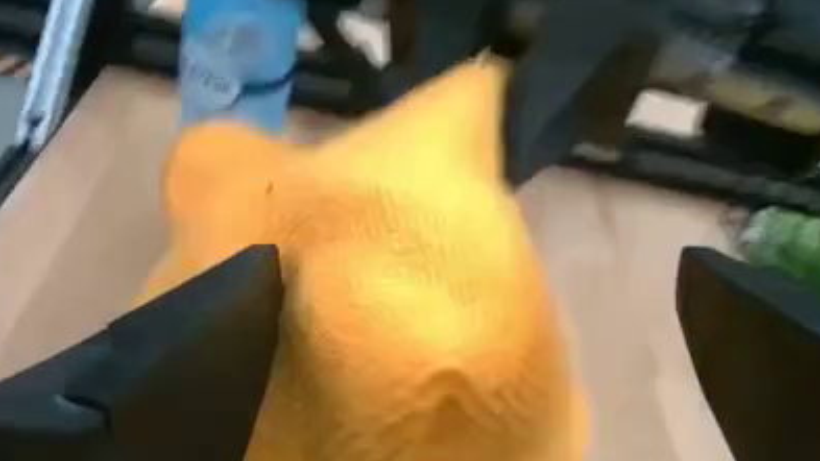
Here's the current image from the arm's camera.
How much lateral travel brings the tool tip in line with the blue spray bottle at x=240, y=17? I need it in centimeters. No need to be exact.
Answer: left by 10
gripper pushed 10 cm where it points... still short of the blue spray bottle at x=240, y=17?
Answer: Yes.
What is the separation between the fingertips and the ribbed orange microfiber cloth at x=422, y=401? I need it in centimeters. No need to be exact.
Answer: 2
